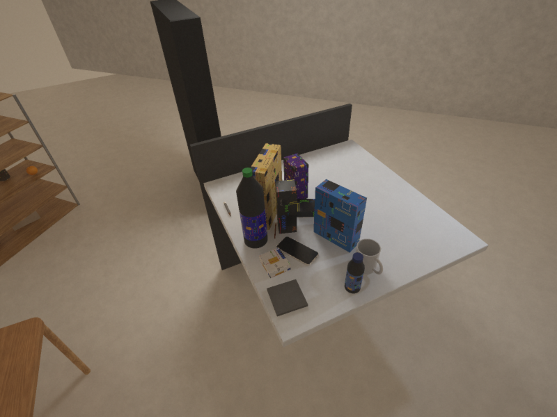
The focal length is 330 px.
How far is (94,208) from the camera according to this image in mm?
2451

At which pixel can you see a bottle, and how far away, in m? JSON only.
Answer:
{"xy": [354, 274], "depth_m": 0.963}

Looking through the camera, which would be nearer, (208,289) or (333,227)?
(333,227)

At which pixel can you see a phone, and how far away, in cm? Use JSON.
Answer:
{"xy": [297, 251], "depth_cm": 115.5}

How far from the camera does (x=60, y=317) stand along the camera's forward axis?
177.9 cm

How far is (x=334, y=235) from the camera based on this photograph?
1.156 m

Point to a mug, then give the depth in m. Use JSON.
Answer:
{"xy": [370, 250], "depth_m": 1.105}

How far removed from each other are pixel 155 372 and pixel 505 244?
2108 mm

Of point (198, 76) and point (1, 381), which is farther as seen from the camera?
point (198, 76)

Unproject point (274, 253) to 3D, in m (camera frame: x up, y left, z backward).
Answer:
(-0.154, 0.013, -1.128)

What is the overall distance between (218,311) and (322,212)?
959mm

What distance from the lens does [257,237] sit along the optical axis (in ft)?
3.768

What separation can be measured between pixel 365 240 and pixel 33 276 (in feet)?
6.636

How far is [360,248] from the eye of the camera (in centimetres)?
109.9

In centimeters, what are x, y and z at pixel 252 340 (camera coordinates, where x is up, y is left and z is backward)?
(-66.0, 13.0, -163.8)

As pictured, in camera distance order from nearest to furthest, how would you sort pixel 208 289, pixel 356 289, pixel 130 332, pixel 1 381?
1. pixel 356 289
2. pixel 1 381
3. pixel 130 332
4. pixel 208 289

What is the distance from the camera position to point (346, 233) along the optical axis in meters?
1.109

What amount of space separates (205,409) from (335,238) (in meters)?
0.957

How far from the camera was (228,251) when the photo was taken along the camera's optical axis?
189.5 cm

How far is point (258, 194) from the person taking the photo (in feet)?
3.403

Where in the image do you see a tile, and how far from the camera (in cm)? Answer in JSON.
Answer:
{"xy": [287, 297], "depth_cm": 101.5}
